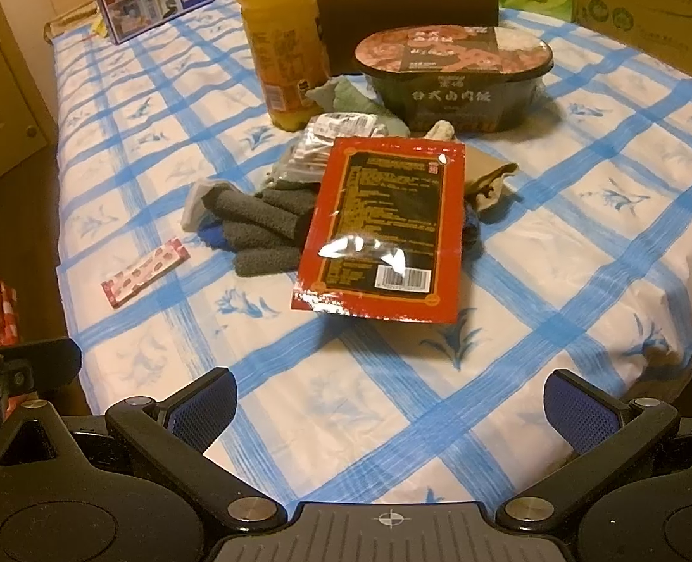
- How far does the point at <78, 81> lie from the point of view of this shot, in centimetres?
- 82.4 cm
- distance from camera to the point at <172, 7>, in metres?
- 0.963 m
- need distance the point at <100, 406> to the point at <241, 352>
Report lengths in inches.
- 5.2 in
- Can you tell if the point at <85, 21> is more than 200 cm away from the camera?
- No
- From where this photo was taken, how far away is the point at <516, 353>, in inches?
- 12.1 in
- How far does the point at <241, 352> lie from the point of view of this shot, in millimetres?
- 350 mm
